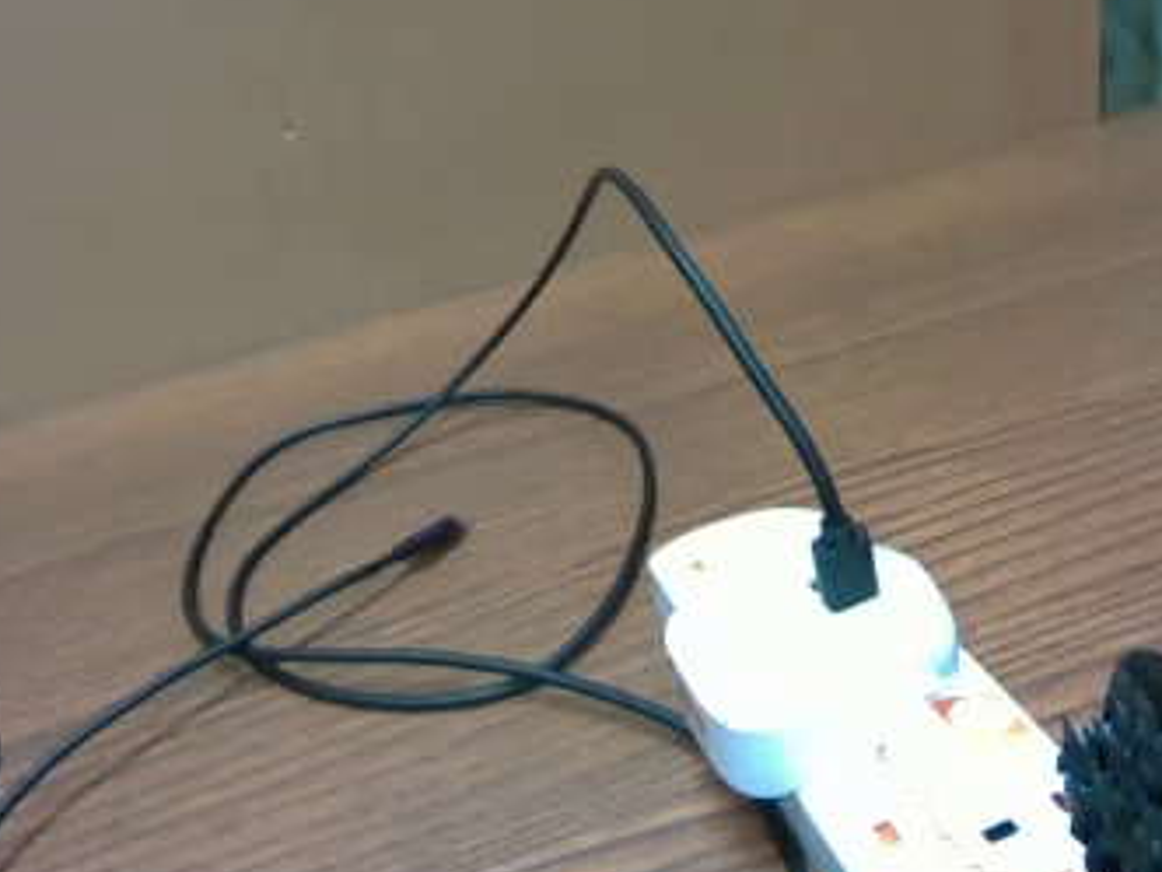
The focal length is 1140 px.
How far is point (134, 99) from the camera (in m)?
0.569
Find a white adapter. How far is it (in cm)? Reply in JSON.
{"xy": [859, 726], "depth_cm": 26.9}
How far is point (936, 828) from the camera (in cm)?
25.4
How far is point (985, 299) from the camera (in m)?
0.514
